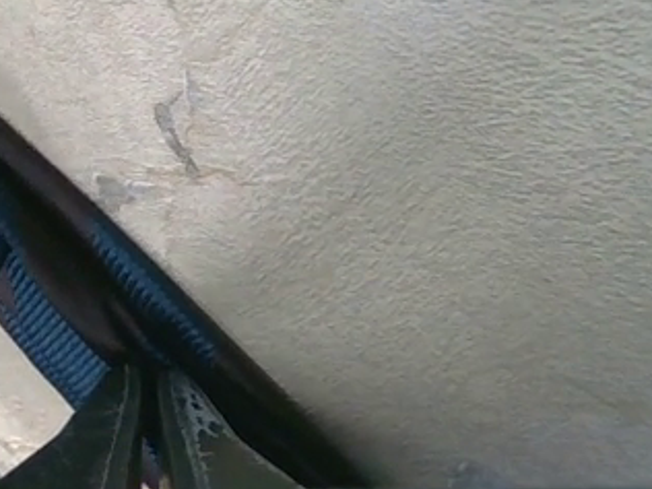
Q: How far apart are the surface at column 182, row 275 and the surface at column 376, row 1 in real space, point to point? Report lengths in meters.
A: About 0.060 meters
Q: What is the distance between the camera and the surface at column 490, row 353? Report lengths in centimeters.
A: About 11.9 centimeters
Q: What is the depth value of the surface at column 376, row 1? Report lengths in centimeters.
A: About 10.0 centimeters
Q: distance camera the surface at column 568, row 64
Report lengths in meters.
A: About 0.094 meters
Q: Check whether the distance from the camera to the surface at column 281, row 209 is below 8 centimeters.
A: No
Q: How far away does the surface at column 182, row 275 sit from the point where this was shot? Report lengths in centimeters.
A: About 14.1 centimeters
